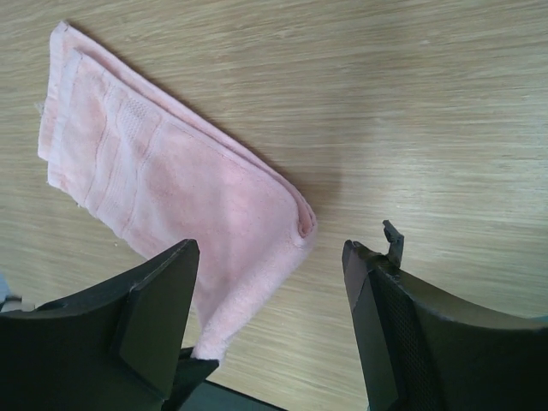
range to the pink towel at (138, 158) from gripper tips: 0.243 m
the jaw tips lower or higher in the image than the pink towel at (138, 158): lower
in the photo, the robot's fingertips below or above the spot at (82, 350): above
